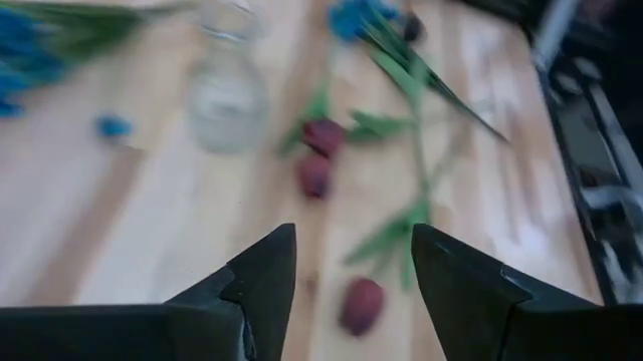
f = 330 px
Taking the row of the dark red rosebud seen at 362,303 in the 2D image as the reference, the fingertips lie above it.
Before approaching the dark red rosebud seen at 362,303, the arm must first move 0.020 meters right and 0.127 meters down.
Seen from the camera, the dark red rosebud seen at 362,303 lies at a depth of 0.266 meters.
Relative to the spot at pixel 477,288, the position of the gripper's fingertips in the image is higher.
